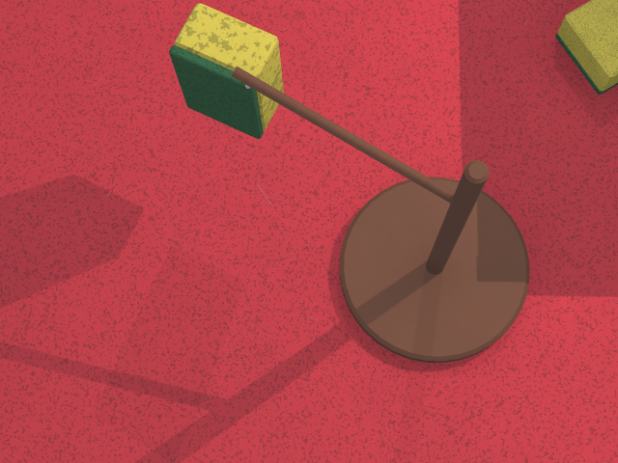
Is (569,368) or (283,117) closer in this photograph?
(569,368)

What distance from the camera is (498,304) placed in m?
0.760

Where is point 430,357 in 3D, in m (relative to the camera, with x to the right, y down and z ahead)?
(0.087, 0.091, 0.751)

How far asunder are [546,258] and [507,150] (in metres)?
0.089

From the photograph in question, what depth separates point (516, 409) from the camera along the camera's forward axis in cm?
75.3

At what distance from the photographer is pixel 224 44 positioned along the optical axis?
61.6 centimetres

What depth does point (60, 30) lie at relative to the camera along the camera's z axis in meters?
0.838

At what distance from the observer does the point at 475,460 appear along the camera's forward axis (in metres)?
0.744

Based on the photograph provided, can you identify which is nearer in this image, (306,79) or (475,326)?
(475,326)

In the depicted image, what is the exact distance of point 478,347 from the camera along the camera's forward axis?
752 millimetres

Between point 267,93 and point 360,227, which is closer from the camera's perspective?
point 267,93

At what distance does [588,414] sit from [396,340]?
0.148 meters

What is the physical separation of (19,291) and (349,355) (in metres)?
0.250

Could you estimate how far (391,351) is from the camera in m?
0.760

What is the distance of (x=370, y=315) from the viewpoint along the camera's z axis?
758 mm

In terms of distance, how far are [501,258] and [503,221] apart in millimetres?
28

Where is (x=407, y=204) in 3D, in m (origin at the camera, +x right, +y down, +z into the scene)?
(0.073, -0.021, 0.781)
